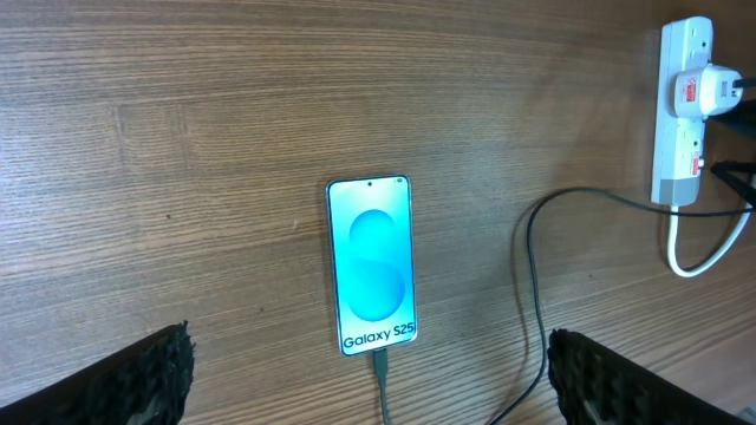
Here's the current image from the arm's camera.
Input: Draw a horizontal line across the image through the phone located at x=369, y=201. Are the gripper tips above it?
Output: No.
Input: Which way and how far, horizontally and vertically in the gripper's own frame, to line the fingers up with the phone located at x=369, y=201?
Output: You'd move 0.7 cm to the left and 5.3 cm down.
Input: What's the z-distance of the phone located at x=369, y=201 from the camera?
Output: That's 30.5 cm.
